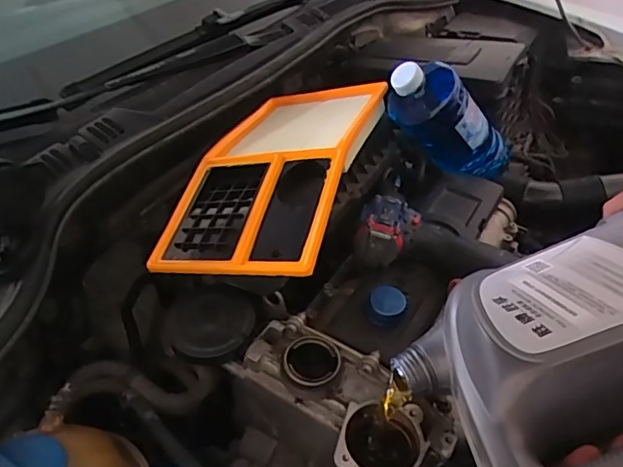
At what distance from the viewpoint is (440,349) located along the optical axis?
0.41m

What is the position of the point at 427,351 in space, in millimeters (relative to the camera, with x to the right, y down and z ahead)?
(96, 98, 415)

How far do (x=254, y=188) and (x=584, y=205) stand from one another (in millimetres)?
560

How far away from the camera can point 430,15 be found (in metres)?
1.18

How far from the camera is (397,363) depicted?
1.340 feet

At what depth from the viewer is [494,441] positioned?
31.8cm

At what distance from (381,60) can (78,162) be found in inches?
25.92

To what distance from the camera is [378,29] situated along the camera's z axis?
3.757 feet

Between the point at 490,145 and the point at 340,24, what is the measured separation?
435 millimetres

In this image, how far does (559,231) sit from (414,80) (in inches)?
14.70

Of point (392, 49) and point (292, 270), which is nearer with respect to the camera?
point (292, 270)

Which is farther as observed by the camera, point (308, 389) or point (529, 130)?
point (529, 130)

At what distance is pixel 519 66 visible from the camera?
0.94 metres

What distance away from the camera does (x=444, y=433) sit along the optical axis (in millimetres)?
464

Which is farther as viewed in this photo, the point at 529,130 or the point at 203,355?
the point at 529,130

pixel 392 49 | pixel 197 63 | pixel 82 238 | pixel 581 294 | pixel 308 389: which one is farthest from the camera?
pixel 392 49

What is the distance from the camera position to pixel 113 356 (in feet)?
2.59

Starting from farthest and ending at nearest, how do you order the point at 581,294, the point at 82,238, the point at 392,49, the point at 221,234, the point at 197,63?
1. the point at 392,49
2. the point at 197,63
3. the point at 82,238
4. the point at 221,234
5. the point at 581,294

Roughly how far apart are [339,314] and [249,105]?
35.0 centimetres

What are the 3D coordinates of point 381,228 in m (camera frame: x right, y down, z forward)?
(0.079, -0.006, 0.568)

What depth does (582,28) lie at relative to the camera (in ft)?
3.56

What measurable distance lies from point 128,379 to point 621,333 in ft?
1.33

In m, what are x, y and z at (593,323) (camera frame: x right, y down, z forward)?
(0.196, 0.062, 0.350)
